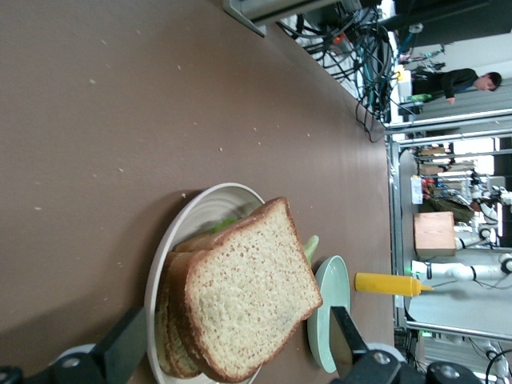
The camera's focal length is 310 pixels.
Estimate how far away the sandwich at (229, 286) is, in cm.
23.6
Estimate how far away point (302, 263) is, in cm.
30.4
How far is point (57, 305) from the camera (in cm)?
17.8
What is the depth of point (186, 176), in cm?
27.4
